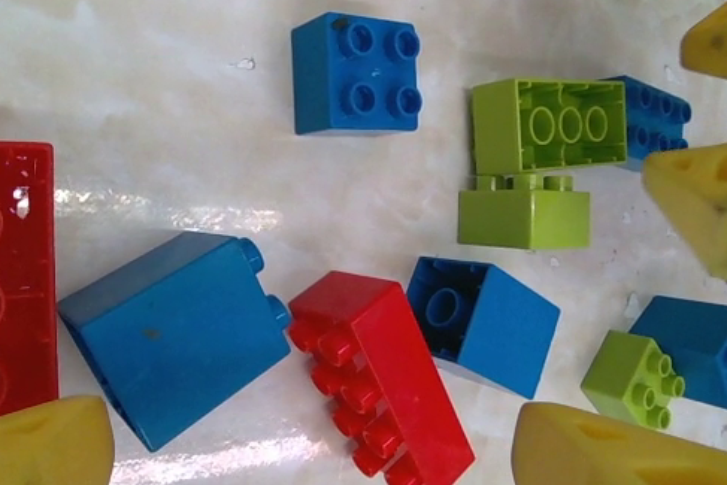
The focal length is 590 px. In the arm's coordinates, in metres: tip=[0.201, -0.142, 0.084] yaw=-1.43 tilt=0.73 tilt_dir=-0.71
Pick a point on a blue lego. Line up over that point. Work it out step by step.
Blue lego: pixel (176, 329)
Where the gripper would land: (208, 372)
Offset right in the image ≈ -0.007 m
Offset up in the image ≈ 0.011 m
Image right, in the arm's axes = (cos(yaw), sin(yaw)) = (cos(-1.43), sin(-1.43)) = (0.140, -0.990)
Image up, in the arm's axes = (-sin(yaw), cos(yaw)) = (0.990, 0.140)
Move = offset right * image right + offset up * image up = -0.007 * (0.140, -0.990) + 0.011 * (0.990, 0.140) = (0.010, 0.008) m
Goal = tip + move = (0.201, -0.142) + (0.010, 0.008) = (0.211, -0.134) m
Length of the move = sqrt(0.010^2 + 0.008^2) = 0.013 m
Lined up before the move (within 0.02 m)? 0.013 < 0.02, so yes
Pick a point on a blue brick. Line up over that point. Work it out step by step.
Blue brick: pixel (485, 323)
Where the gripper would land: (208, 372)
Offset right in the image ≈ 0.088 m
Offset up in the image ≈ 0.003 m
Image right, in the arm's axes = (cos(yaw), sin(yaw)) = (cos(-1.43), sin(-1.43)) = (0.140, -0.990)
Image up, in the arm's axes = (-sin(yaw), cos(yaw)) = (0.990, 0.140)
Move = offset right * image right + offset up * image up = 0.088 * (0.140, -0.990) + 0.003 * (0.990, 0.140) = (0.015, -0.087) m
Goal = tip + move = (0.201, -0.142) + (0.015, -0.087) = (0.216, -0.229) m
Length of the move = sqrt(0.015^2 + (-0.087)^2) = 0.088 m
Lined up before the move (within 0.02 m)? 0.088 >= 0.02, so no
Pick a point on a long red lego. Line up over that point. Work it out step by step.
Long red lego: pixel (356, 323)
Where the gripper would land: (208, 372)
Offset right in the image ≈ 0.040 m
Offset up in the image ≈ 0.007 m
Image right, in the arm's axes = (cos(yaw), sin(yaw)) = (cos(-1.43), sin(-1.43)) = (0.140, -0.990)
Image up, in the arm's axes = (-sin(yaw), cos(yaw)) = (0.990, 0.140)
Move = offset right * image right + offset up * image up = 0.040 * (0.140, -0.990) + 0.007 * (0.990, 0.140) = (0.013, -0.039) m
Goal = tip + move = (0.201, -0.142) + (0.013, -0.039) = (0.214, -0.181) m
Length of the move = sqrt(0.013^2 + (-0.039)^2) = 0.041 m
Lined up before the move (within 0.02 m)? 0.041 >= 0.02, so no
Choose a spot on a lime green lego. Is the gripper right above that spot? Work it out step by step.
Lime green lego: pixel (535, 124)
Where the gripper would land: (208, 372)
Offset right in the image ≈ 0.131 m
Offset up in the image ≈ 0.067 m
Image right, in the arm's axes = (cos(yaw), sin(yaw)) = (cos(-1.43), sin(-1.43)) = (0.140, -0.990)
Image up, in the arm's axes = (-sin(yaw), cos(yaw)) = (0.990, 0.140)
Move = offset right * image right + offset up * image up = 0.131 * (0.140, -0.990) + 0.067 * (0.990, 0.140) = (0.085, -0.120) m
Goal = tip + move = (0.201, -0.142) + (0.085, -0.120) = (0.286, -0.262) m
Length of the move = sqrt(0.085^2 + (-0.120)^2) = 0.147 m
Lined up (within 0.02 m)? 0.147 >= 0.02, so no
